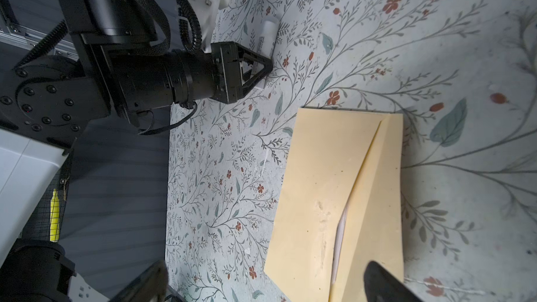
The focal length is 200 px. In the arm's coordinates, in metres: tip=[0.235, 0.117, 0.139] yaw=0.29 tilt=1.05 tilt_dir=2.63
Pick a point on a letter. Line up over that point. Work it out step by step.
Letter: at (340, 231)
Going straight down, the gripper lands at: (377, 238)
Gap right in the image ≈ -0.036 m
Gap up in the image ≈ 0.002 m
Image right, in the arm's axes = (cos(yaw), sin(yaw)) = (cos(0.29), sin(0.29)) = (0.958, 0.286)
Image up, in the arm's axes = (-sin(yaw), cos(yaw)) = (-0.286, 0.958)
Move = gap right × image right + gap up × image up = -0.036 × (0.958, 0.286) + 0.002 × (-0.286, 0.958) = (-0.035, -0.008) m
New position = tip + move = (0.235, 0.117) + (-0.035, -0.008) = (0.200, 0.109) m
Distance to move = √((-0.035)² + (-0.008)²) = 0.036 m
Lined up already (within 0.02 m)? 0.036 ≥ 0.02, so no
